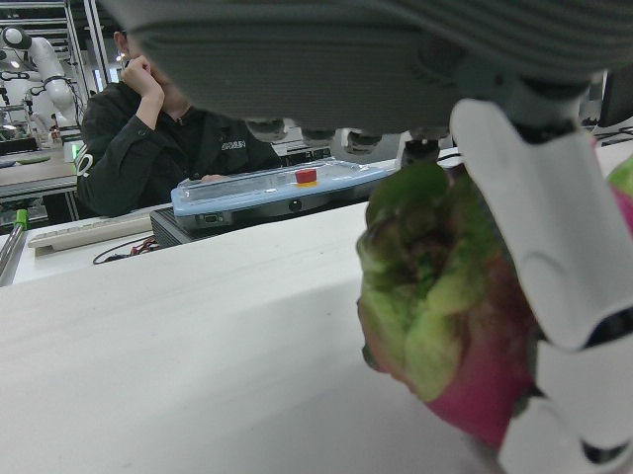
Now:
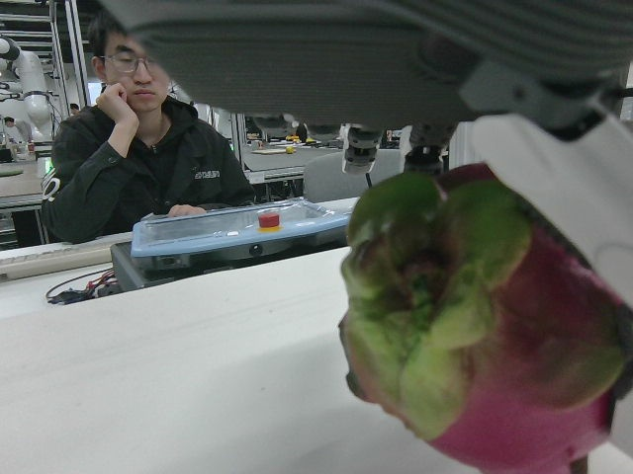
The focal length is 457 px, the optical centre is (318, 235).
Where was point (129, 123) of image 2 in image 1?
[155, 96]
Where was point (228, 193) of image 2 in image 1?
[255, 162]
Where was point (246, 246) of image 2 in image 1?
[286, 201]
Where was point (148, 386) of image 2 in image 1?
[217, 317]
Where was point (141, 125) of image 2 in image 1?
[167, 98]
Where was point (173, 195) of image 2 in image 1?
[201, 167]
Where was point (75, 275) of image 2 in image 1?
[118, 243]
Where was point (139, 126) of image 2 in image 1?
[165, 99]
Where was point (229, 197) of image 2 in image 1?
[256, 167]
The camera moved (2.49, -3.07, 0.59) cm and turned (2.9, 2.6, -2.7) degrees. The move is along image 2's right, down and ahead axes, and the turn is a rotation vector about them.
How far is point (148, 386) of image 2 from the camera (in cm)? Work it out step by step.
Same point in image 1: (217, 317)
Lens distortion: small
With the camera's turn undone = (217, 317) rotated by (-2.9, -2.6, 2.7) degrees = (189, 337)
Shift in y = 337 - 386 = -49 px
Pixels from centre = 337 - 235 = 102 px
Depth = (focal length * move down - pixels from centre * move ahead) / shift = (457 * (-3.07) - 102 * 0.59) / (-49) = (-1402.99 - 60.18) / (-49) = -1463.17 / (-49) = 29.9 cm
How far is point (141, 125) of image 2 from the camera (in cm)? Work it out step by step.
Same point in image 1: (167, 98)
Lens distortion: small
With the camera's turn undone = (167, 98) rotated by (-2.9, -2.6, 2.7) degrees = (152, 113)
Shift in y = 113 - 125 = -12 px
Pixels from centre = 113 - 235 = -122 px
Depth = (focal length * move down - pixels from centre * move ahead) / shift = (457 * (-3.07) - (-122) * 0.59) / (-12) = (-1402.99 - (-71.98)) / (-12) = -1331.01 / (-12) = 110.9 cm
